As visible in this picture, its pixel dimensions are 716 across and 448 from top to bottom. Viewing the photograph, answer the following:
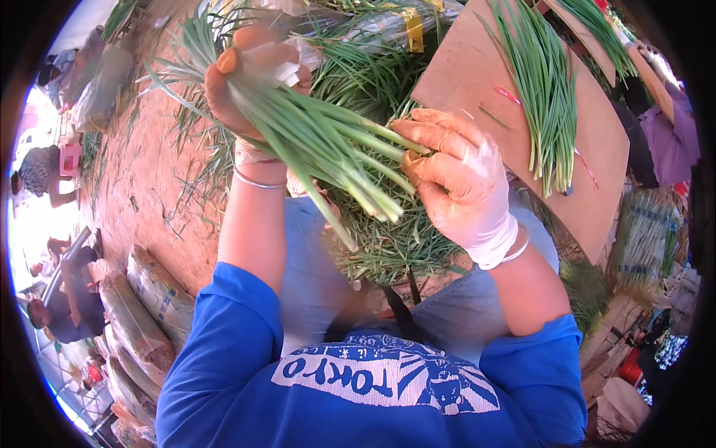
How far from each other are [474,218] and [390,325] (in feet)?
1.067

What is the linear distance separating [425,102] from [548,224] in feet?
2.705

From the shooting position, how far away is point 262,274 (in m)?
0.256

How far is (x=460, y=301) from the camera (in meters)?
0.335

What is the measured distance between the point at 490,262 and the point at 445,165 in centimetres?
10.5

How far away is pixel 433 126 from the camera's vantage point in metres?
0.159

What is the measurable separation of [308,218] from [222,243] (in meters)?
0.168

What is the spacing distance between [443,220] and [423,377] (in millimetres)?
152

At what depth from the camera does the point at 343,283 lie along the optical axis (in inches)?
15.17

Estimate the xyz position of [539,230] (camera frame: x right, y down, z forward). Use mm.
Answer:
(287, 21, 278)

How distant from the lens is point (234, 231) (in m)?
0.237

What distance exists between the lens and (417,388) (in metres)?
0.161

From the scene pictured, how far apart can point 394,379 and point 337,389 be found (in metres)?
0.055

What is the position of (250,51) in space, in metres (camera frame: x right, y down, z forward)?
(-0.088, -0.134, 0.134)

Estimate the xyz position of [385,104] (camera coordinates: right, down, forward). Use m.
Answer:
(0.071, -0.292, 0.540)

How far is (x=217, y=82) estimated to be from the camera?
145 millimetres

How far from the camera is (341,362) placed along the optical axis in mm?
203

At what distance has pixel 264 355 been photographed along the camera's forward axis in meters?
0.192
